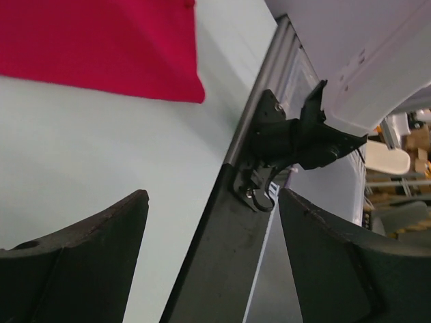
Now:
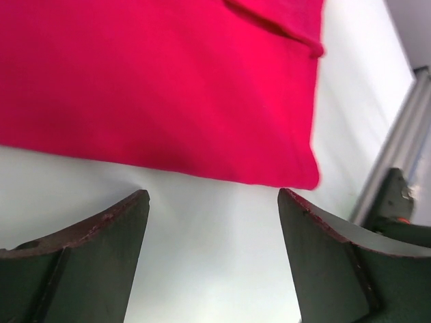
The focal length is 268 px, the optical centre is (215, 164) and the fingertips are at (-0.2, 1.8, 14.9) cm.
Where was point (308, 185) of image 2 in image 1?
[198, 99]
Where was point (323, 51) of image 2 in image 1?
[194, 1]
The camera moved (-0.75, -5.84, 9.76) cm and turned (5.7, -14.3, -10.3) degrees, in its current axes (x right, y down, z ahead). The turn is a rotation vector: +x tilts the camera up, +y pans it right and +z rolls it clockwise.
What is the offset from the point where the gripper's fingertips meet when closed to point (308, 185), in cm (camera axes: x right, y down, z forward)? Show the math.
Same point in image 1: (198, 99)
Lens distortion: small
Corrected for the turn = (198, 99) rotated by (-5.7, 14.3, 10.3) degrees = (275, 130)
Parallax in y = 130 - 185 = -55 px
Pixels from centre = 130 - 164 = -34 px
Depth = (focal length * move down - pixels from centre * move ahead) / parallax = (268 * (-5.84) - (-34) * 9.76) / (-55) = (-1565.12 - (-331.84)) / (-55) = -1233.28 / (-55) = 22.4 cm
Right of the camera = (x - centre x) * depth / focal length = (308 - 215) * 22.4 / 268 = 7.8 cm
Down from the camera = (y - centre y) * depth / focal length = (185 - 164) * 22.4 / 268 = 1.8 cm
Offset = (right, down, depth) - fingertips = (7.8, 1.8, 22.4) - (-0.2, 1.8, 14.9) = (8.0, 0.0, 7.5) cm
Is that point where the fingertips would close? no
